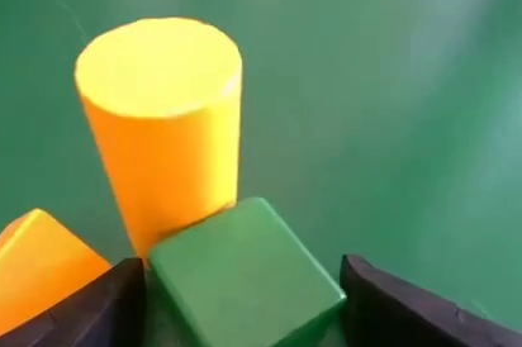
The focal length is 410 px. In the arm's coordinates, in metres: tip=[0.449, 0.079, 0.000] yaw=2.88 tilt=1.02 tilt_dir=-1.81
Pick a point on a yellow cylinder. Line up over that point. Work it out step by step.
Yellow cylinder: at (162, 128)
Where the gripper would land: (246, 272)
Error right in the image ≈ -0.016 m
Error up in the image ≈ -0.006 m (measured in the arm's xy plane; from this camera angle, the point appears above the landing spot)
Image right, in the arm's axes = (cos(yaw), sin(yaw)) = (cos(2.88), sin(2.88)) = (-0.966, 0.259)
Image up, in the arm's axes = (-sin(yaw), cos(yaw)) = (-0.259, -0.966)
Move = error right × image right + error up × image up = -0.016 × (-0.966, 0.259) + (-0.006) × (-0.259, -0.966) = (0.017, 0.002) m
Goal = tip + move = (0.449, 0.079) + (0.017, 0.002) = (0.466, 0.081) m
Distance to move = √(0.017² + 0.002²) = 0.017 m
Lined up before moving (within 0.02 m)? 0.017 < 0.02, so yes
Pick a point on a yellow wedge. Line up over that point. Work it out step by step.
Yellow wedge: at (19, 272)
Where the gripper would land: (246, 272)
Error right in the image ≈ -0.052 m
Error up in the image ≈ -0.009 m
Image right, in the arm's axes = (cos(yaw), sin(yaw)) = (cos(2.88), sin(2.88)) = (-0.966, 0.259)
Image up, in the arm's axes = (-sin(yaw), cos(yaw)) = (-0.259, -0.966)
Move = error right × image right + error up × image up = -0.052 × (-0.966, 0.259) + (-0.009) × (-0.259, -0.966) = (0.053, -0.005) m
Goal = tip + move = (0.449, 0.079) + (0.053, -0.005) = (0.502, 0.074) m
Distance to move = √(0.053² + (-0.005)²) = 0.053 m
Lined up before moving (within 0.02 m)? 0.053 ≥ 0.02, so no
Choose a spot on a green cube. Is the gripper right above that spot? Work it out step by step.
Green cube: at (242, 296)
Where the gripper would land: (246, 272)
Error right in the image ≈ -0.003 m
Error up in the image ≈ -0.019 m
Image right, in the arm's axes = (cos(yaw), sin(yaw)) = (cos(2.88), sin(2.88)) = (-0.966, 0.259)
Image up, in the arm's axes = (-sin(yaw), cos(yaw)) = (-0.259, -0.966)
Move = error right × image right + error up × image up = -0.003 × (-0.966, 0.259) + (-0.019) × (-0.259, -0.966) = (0.008, 0.018) m
Goal = tip + move = (0.449, 0.079) + (0.008, 0.018) = (0.457, 0.097) m
Distance to move = √(0.008² + 0.018²) = 0.01970 m
Lined up (within 0.02 m)? 0.01970 < 0.02, so yes
